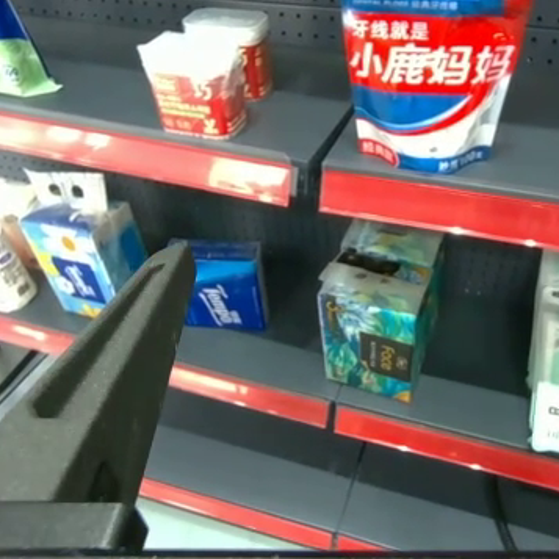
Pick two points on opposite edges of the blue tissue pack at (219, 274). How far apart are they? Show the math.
Real size ~ 13.6 cm
Opposite edges: (219, 241), (219, 326)
Apparent size = 326 - 241 = 85 px
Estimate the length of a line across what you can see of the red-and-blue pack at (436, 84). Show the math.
Real size ~ 13.2 cm
Opposite edges: (351, 84), (508, 84)
Apparent size = 508 - 351 = 157 px
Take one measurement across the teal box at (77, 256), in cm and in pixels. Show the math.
Real size ~ 15.2 cm
Opposite edges: (43, 273), (135, 228)
Apparent size = sqrt((135 - 43)**2 + (273 - 228)**2) = 102 px
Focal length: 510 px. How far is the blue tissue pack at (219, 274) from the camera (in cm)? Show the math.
Distance = focal length * real size / apparent size = 510 * 13.6 / 85 = 81.6 cm
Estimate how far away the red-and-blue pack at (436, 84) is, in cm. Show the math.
Distance = focal length * real size / apparent size = 510 * 13.2 / 157 = 42.9 cm
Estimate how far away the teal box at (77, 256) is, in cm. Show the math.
Distance = focal length * real size / apparent size = 510 * 15.2 / 102 = 76.0 cm
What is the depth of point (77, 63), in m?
0.630
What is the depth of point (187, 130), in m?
0.492
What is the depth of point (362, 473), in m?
1.000
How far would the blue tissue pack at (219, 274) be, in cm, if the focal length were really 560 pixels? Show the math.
Distance = focal length * real size / apparent size = 560 * 13.6 / 85 = 89.6 cm
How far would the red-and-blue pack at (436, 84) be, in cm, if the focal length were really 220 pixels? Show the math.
Distance = focal length * real size / apparent size = 220 * 13.2 / 157 = 18.5 cm
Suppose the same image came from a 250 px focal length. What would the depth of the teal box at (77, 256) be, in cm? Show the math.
Distance = focal length * real size / apparent size = 250 * 15.2 / 102 = 37.3 cm
